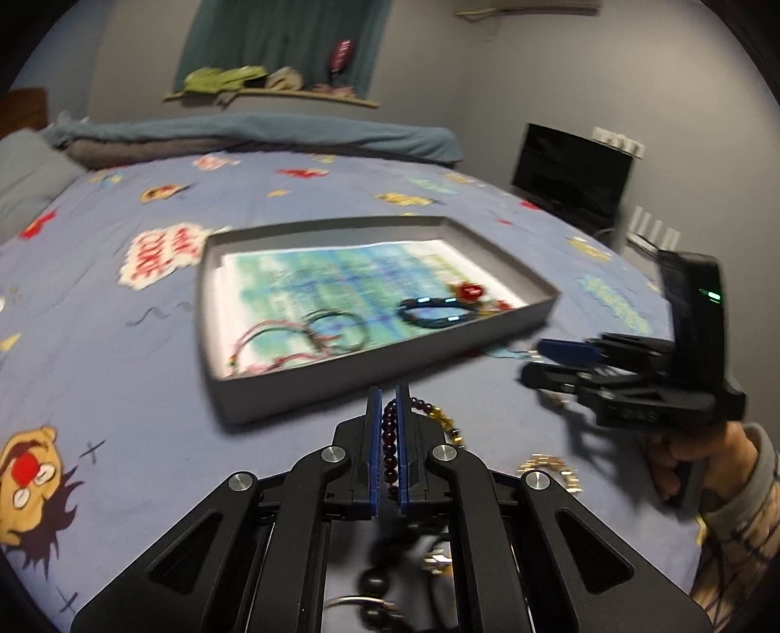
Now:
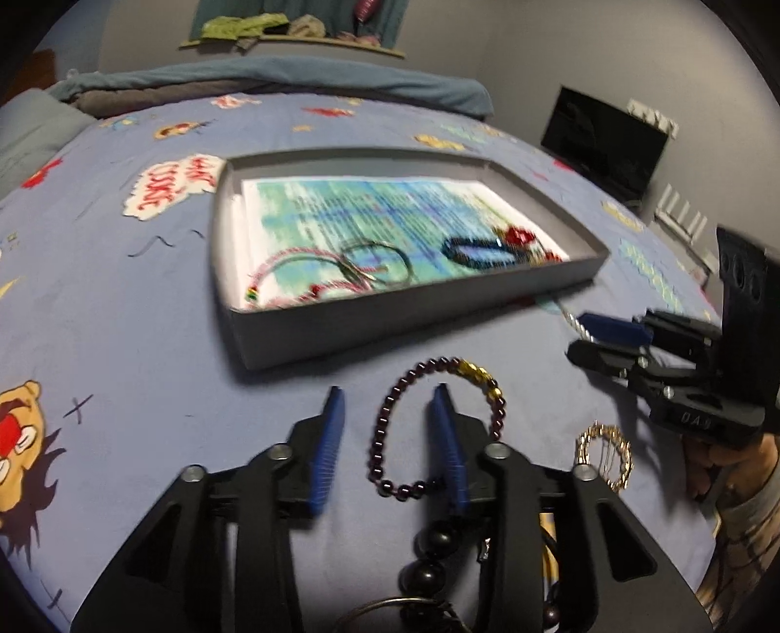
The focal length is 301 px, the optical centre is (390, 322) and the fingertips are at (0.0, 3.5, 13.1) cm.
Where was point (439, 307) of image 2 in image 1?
[391, 365]
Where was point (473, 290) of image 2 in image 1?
[423, 348]
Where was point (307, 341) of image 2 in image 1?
[277, 399]
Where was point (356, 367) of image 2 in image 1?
[318, 418]
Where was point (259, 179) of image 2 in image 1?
[237, 253]
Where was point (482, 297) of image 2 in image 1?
[432, 352]
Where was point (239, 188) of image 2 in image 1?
[219, 262]
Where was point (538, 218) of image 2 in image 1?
[494, 269]
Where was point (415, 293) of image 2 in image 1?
[369, 356]
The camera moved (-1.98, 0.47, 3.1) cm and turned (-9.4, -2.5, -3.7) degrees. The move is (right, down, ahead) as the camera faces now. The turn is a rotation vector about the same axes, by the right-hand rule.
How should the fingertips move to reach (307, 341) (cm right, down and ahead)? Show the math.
Same point in image 1: (277, 399)
Lens distortion: too large to triangulate
Depth ≈ 11.8 cm
Right of the camera = (x - centre x) × depth / focal length = (307 - 390) × 11.8 / 301 = -3.3 cm
Down from the camera = (y - centre y) × depth / focal length = (341 - 322) × 11.8 / 301 = 0.7 cm
From the fingertips = (right, down, depth) - fingertips = (-3.3, 0.7, 11.8) - (0.0, 3.5, 13.1) = (-3.3, -2.8, -1.3) cm
Between the fingers? no
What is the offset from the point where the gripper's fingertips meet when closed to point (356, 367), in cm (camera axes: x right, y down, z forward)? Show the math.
Same point in image 1: (318, 418)
Lens distortion: too large to triangulate
Depth ≈ 13.0 cm
Right of the camera = (x - centre x) × depth / focal length = (356 - 390) × 13.0 / 301 = -1.5 cm
Down from the camera = (y - centre y) × depth / focal length = (367 - 322) × 13.0 / 301 = 1.9 cm
From the fingertips = (right, down, depth) - fingertips = (-1.5, 1.9, 13.0) - (0.0, 3.5, 13.1) = (-1.5, -1.6, -0.1) cm
Between the fingers? maybe
